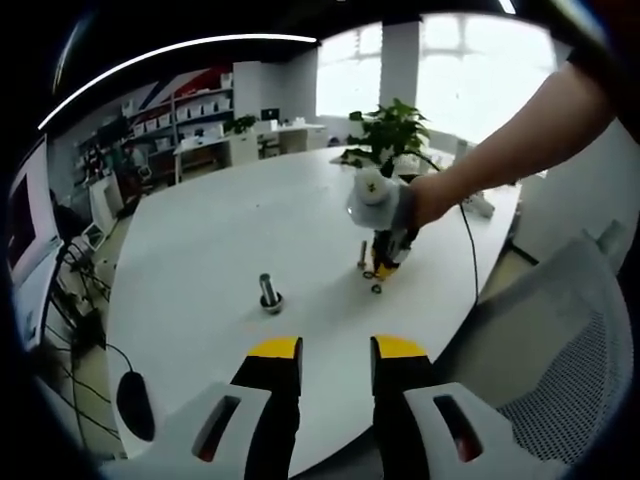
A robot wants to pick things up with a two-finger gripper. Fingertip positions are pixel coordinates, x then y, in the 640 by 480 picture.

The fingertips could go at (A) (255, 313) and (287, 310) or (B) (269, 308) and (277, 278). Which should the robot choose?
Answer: B

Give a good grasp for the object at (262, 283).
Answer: [[258, 298], [279, 287]]

